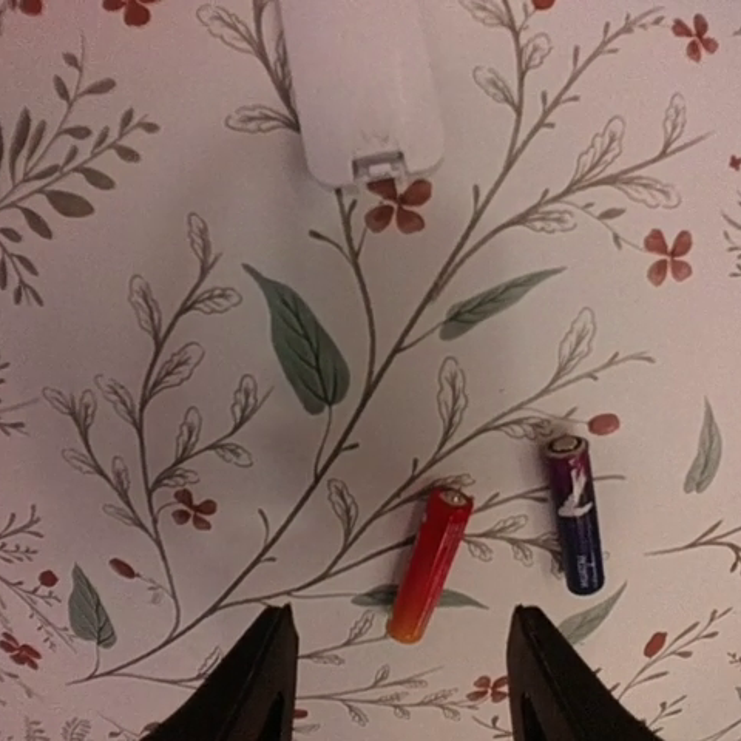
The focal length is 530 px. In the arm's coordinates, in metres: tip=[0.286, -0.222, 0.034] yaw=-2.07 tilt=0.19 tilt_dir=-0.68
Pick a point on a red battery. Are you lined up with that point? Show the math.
Red battery: at (448, 508)
Going straight down, the gripper lands at: (399, 556)
Gap right in the picture ~ 0.011 m
Gap up in the picture ~ 0.015 m
Picture right, in the arm's axes = (cos(yaw), sin(yaw)) = (cos(-2.07), sin(-2.07)) = (-0.479, -0.878)
Picture up, in the arm's axes = (-sin(yaw), cos(yaw)) = (0.878, -0.479)
Move = gap right * picture right + gap up * picture up = 0.011 * (-0.479, -0.878) + 0.015 * (0.878, -0.479) = (0.008, -0.017) m
New position = tip + move = (0.286, -0.222) + (0.008, -0.017) = (0.294, -0.239) m
Length of the move = sqrt(0.008**2 + (-0.017)**2) = 0.019 m
Lined up (within 0.02 m)? 0.019 < 0.02, so yes
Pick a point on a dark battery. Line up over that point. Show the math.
Dark battery: at (568, 462)
Going straight down, the gripper lands at: (399, 556)
Gap right in the picture ~ 0.037 m
Gap up in the picture ~ 0.026 m
Picture right, in the arm's axes = (cos(yaw), sin(yaw)) = (cos(-2.07), sin(-2.07)) = (-0.479, -0.878)
Picture up, in the arm's axes = (-sin(yaw), cos(yaw)) = (0.878, -0.479)
Move = gap right * picture right + gap up * picture up = 0.037 * (-0.479, -0.878) + 0.026 * (0.878, -0.479) = (0.005, -0.045) m
New position = tip + move = (0.286, -0.222) + (0.005, -0.045) = (0.291, -0.267) m
Length of the move = sqrt(0.005**2 + (-0.045)**2) = 0.045 m
Lined up before moving (within 0.02 m)? 0.045 >= 0.02, so no
